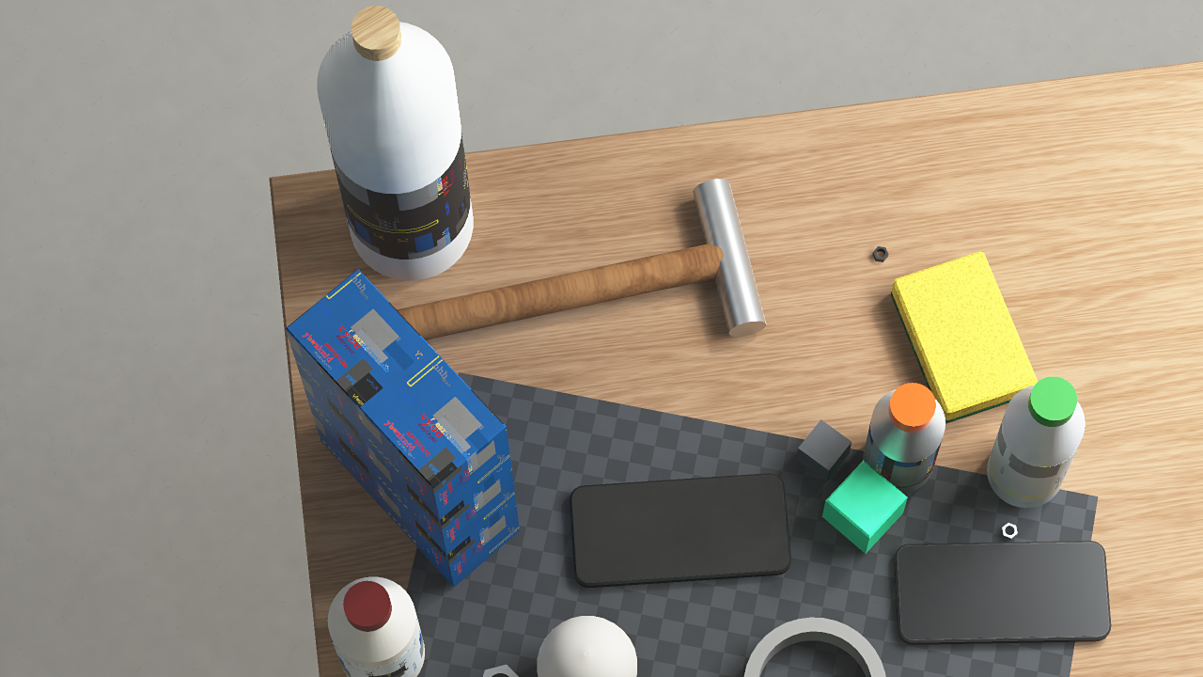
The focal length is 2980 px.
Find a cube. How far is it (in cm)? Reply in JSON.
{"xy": [823, 450], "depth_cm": 203.1}
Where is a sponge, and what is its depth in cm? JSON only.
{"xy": [962, 336], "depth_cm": 206.1}
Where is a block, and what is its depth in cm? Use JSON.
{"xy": [864, 507], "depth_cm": 200.3}
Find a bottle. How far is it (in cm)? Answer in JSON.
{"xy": [905, 436], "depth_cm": 195.9}
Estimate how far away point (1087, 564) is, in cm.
202.0
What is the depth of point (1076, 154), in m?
2.135
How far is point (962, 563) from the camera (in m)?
2.021
